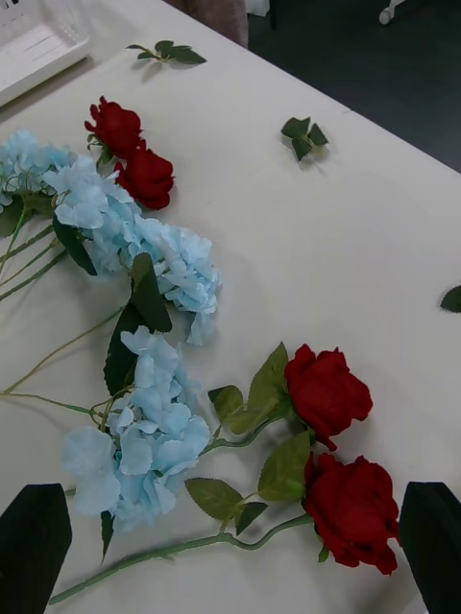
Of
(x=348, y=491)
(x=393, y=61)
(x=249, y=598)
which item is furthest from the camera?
(x=393, y=61)

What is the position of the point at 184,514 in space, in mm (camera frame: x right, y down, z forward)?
(-38, 192, 349)

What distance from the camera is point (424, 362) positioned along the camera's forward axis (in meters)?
0.367

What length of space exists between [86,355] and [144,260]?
0.167m

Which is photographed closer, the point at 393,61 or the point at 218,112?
the point at 218,112

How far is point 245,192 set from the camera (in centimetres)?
51.7

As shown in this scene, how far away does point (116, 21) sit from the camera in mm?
829

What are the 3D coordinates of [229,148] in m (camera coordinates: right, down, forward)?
(0.005, -0.240, 0.564)

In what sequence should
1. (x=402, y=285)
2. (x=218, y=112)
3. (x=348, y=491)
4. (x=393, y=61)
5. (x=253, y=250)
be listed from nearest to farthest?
(x=348, y=491) → (x=402, y=285) → (x=253, y=250) → (x=218, y=112) → (x=393, y=61)

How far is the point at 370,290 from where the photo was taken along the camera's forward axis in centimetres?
41.4

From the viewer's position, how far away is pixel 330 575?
12.05 inches

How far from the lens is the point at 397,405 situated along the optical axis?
0.355m

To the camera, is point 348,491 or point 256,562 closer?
point 348,491

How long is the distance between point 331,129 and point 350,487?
1.561ft

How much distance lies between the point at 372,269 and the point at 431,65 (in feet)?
5.847

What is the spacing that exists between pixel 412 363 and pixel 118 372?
0.913 feet

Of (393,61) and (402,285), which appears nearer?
(402,285)

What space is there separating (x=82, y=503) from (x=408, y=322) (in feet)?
1.117

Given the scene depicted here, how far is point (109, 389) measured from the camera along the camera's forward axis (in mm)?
315

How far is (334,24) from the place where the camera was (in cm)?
195.6

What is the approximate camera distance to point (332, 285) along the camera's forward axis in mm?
425

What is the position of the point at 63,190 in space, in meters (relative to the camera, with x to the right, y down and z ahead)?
(-0.180, -0.132, 0.418)

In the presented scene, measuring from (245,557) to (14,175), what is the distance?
0.561 metres
